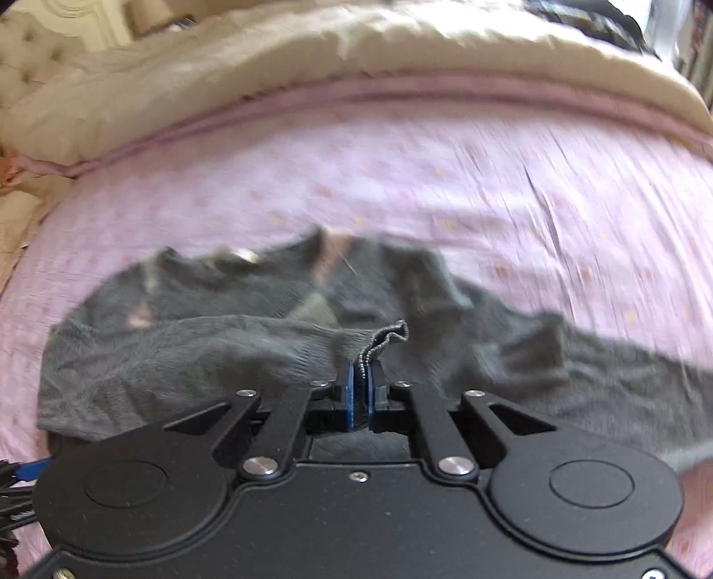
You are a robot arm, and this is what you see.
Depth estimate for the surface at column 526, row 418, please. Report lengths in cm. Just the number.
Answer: 7.5
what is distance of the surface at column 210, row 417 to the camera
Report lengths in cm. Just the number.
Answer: 8.0
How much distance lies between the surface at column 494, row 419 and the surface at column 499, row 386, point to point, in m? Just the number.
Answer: 0.130
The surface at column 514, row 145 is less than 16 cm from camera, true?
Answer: no
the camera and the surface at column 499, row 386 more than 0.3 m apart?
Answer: no
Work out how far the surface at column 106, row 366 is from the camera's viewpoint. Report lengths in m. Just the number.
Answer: 0.237
